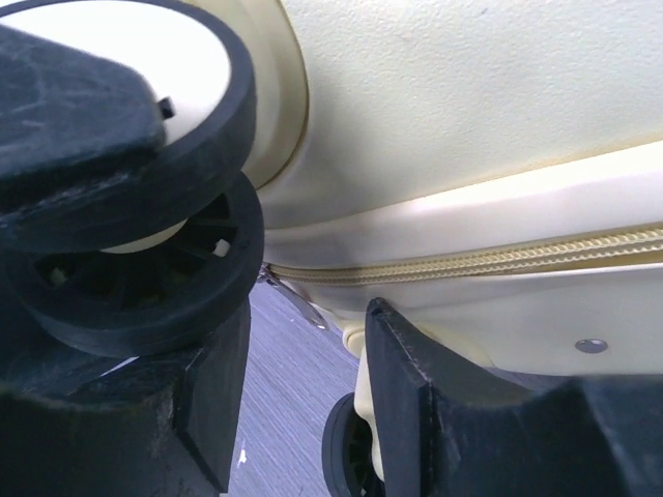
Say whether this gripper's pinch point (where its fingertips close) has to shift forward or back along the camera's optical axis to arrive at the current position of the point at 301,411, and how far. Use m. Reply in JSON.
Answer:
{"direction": "forward", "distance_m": 0.215}

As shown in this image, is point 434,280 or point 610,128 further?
point 434,280

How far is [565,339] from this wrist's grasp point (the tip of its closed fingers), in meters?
0.091

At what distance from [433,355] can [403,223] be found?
0.151 feet

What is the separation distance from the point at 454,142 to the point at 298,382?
1.019ft

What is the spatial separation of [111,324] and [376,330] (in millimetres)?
67

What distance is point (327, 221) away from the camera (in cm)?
14.4

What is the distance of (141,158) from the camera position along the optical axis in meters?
0.051

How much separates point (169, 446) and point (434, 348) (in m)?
0.058

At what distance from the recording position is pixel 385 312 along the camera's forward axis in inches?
4.98

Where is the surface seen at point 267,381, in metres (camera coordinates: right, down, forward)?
(-0.059, 0.122, 0.408)

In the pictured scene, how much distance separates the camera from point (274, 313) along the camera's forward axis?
45.5cm

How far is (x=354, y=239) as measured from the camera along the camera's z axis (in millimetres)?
142

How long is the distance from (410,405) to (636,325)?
3.89 inches

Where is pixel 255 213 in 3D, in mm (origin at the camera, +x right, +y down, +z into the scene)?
(-19, -8, 108)

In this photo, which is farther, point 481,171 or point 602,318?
point 602,318

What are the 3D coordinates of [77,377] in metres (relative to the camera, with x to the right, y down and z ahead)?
(-0.054, 0.028, 0.093)

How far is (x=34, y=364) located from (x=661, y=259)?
0.146 m

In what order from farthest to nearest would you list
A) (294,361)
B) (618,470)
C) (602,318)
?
(294,361) → (602,318) → (618,470)

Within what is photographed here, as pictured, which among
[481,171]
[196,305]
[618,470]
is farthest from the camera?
[481,171]

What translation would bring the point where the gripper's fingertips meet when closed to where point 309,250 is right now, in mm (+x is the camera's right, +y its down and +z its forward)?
(1, -19, 3)

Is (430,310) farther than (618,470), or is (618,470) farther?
(430,310)

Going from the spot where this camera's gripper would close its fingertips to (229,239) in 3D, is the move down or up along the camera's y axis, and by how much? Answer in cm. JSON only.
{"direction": "up", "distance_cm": 2.2}

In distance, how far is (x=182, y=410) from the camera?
0.244ft

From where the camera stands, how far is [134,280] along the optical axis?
0.312 feet

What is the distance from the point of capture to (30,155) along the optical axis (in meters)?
0.045

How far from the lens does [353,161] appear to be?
0.127 metres
